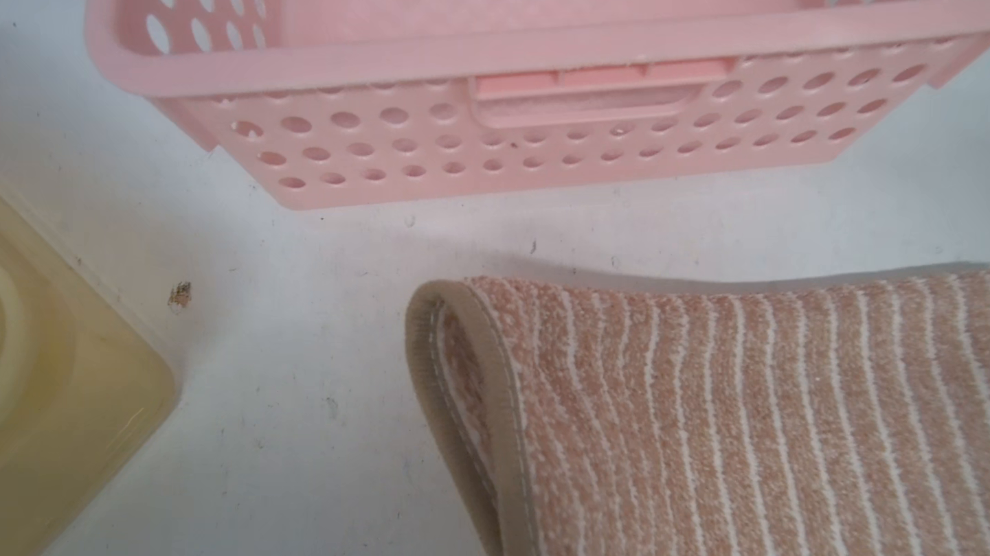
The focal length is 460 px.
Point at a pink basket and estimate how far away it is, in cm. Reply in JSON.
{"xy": [396, 49], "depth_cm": 12.0}
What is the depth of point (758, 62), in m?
0.131
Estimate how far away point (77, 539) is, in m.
0.168
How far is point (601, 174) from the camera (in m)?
0.189
